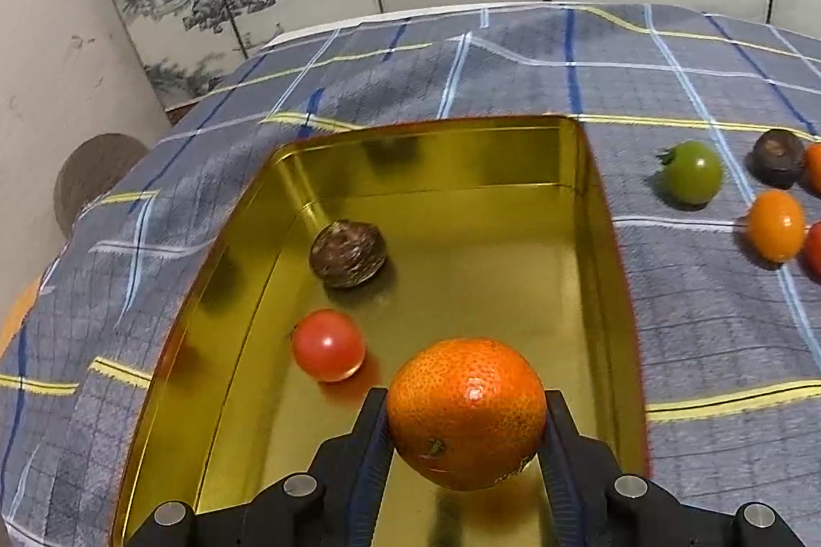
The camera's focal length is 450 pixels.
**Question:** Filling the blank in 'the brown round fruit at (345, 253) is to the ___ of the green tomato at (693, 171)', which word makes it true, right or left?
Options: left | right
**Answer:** left

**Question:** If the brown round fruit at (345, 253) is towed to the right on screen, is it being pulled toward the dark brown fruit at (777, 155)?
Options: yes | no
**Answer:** yes

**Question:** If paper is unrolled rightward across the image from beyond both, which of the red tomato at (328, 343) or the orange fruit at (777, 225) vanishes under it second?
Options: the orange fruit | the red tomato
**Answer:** the orange fruit

